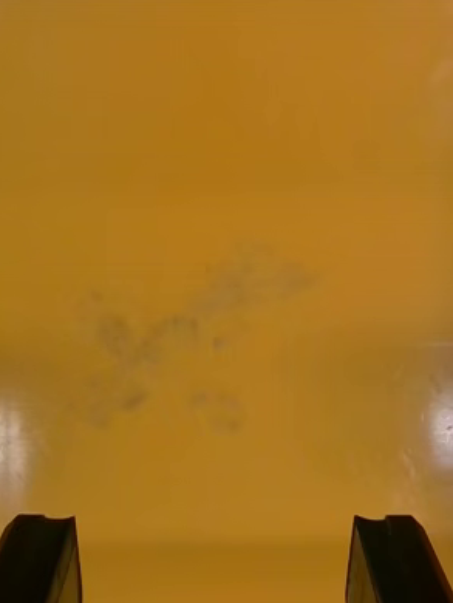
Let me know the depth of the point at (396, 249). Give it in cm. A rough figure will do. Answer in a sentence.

From where the picture was taken, the point at (396, 249) is about 21 centimetres away.

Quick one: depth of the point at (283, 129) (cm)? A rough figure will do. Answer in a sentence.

Seen from the camera, the point at (283, 129) lies at a depth of 19 centimetres.

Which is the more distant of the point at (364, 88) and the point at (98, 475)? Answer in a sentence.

Of the point at (364, 88) and the point at (98, 475), the one with the larger depth is the point at (98, 475).

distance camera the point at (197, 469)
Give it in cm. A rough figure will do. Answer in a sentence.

By my estimate, the point at (197, 469) is 24 centimetres from the camera.

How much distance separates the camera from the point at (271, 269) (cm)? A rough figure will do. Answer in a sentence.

The point at (271, 269) has a depth from the camera of 21 centimetres.

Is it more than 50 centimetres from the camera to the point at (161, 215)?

No.

